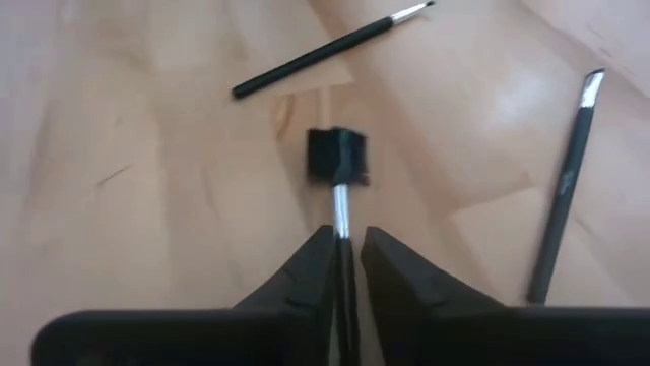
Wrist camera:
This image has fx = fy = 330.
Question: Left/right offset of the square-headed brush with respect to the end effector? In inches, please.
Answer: 0.2 to the left

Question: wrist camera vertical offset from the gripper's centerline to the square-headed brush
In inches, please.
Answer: 1.0 up

